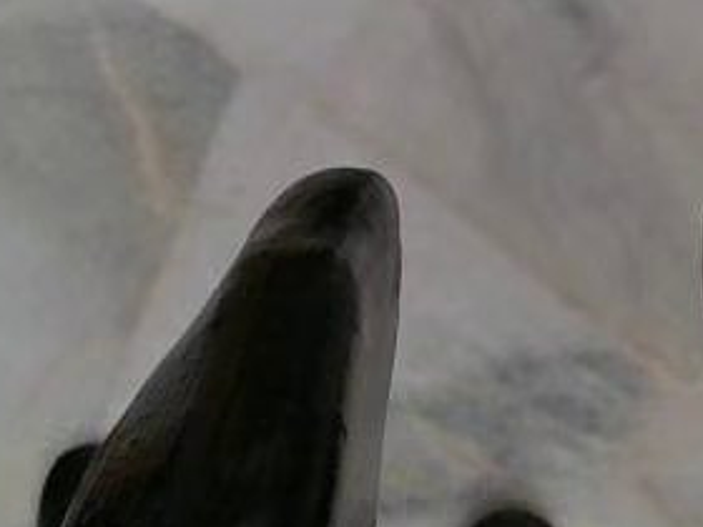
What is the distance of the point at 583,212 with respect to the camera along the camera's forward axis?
66.1cm

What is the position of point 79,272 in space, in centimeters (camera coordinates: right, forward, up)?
(-18.3, 70.2, -0.4)

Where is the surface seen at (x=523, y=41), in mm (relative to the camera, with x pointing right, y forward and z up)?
(116, 673, 151)

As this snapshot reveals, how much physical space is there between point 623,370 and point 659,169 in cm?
13.2

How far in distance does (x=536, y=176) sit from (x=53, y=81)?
341mm

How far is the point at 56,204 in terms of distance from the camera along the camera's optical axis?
2.319ft

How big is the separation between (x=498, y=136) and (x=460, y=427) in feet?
0.624

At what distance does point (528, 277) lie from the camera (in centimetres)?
66.3

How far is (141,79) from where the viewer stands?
705 millimetres

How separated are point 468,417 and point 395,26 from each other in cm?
26.5

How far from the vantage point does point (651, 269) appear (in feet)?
2.145

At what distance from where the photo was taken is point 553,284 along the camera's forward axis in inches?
26.02

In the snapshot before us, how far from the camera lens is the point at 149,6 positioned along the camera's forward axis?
2.324 ft

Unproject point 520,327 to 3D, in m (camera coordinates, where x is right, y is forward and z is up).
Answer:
(0.109, 0.662, -0.040)

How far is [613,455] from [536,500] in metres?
0.056

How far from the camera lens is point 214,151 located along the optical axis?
0.695 metres

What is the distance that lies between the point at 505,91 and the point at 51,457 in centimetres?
38.5

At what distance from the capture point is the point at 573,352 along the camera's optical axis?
2.154ft
